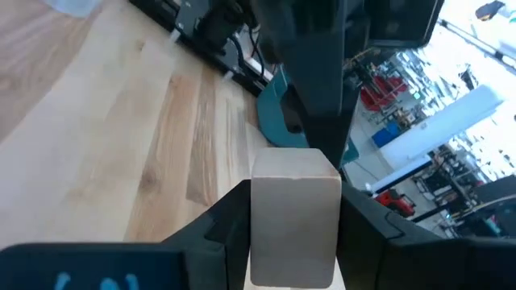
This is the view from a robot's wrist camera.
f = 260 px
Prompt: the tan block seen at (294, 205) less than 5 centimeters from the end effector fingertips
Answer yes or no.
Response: yes

